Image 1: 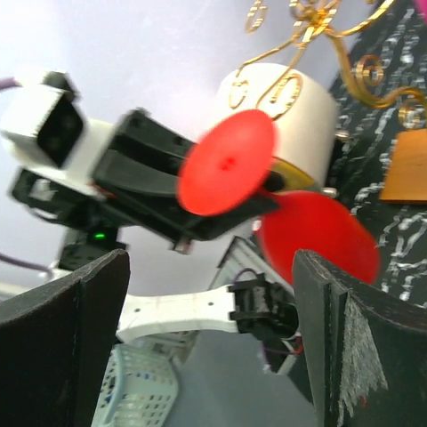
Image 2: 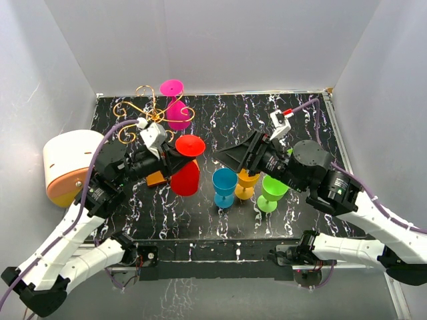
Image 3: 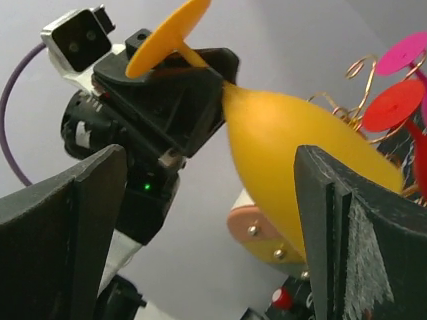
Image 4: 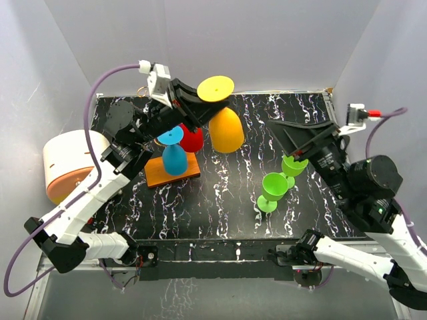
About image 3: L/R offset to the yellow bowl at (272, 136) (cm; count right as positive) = +3.3
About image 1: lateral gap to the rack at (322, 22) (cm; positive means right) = +10.1
